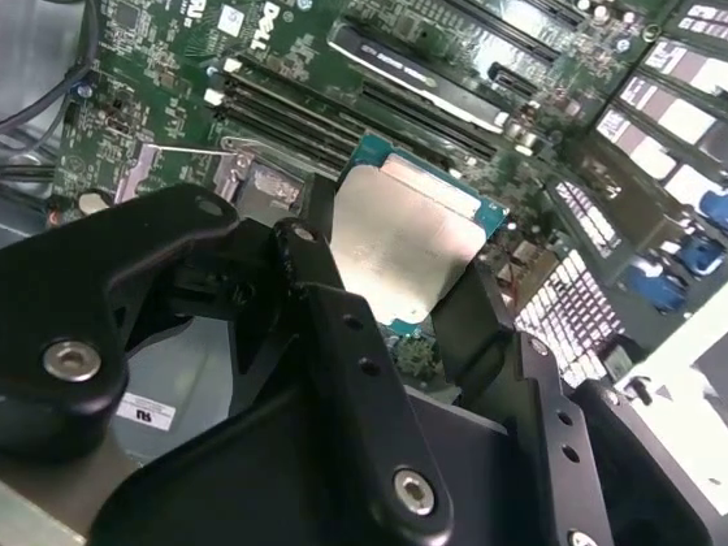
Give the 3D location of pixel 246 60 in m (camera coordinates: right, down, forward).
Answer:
(-0.066, -0.120, 0.287)

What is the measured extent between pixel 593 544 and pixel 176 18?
307 millimetres

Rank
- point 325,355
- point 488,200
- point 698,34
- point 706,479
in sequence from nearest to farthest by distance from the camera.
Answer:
1. point 325,355
2. point 488,200
3. point 698,34
4. point 706,479

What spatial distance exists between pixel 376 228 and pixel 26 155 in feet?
1.031

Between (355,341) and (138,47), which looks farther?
(138,47)

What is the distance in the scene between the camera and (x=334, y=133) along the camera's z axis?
1.020ft

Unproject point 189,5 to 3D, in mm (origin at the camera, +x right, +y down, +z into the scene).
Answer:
(-95, -146, 276)

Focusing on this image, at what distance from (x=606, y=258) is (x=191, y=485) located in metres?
0.233

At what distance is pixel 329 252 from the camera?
10.8 centimetres

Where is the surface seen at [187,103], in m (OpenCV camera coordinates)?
(-0.106, -0.102, 0.305)

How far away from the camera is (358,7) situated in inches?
10.82

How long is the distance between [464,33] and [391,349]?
23.1 cm

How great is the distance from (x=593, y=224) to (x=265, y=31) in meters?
0.205

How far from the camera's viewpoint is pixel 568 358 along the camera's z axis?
271 mm

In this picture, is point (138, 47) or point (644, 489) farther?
point (138, 47)

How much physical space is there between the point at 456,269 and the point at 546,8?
0.658 ft

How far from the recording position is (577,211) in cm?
28.4

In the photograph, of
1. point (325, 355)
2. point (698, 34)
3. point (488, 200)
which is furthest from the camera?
point (698, 34)

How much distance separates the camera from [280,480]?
6.5 cm

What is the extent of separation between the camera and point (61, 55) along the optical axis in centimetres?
30.3

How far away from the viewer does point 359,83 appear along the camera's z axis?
0.975 feet

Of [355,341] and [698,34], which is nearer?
[355,341]

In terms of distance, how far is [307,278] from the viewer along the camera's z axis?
9.5cm
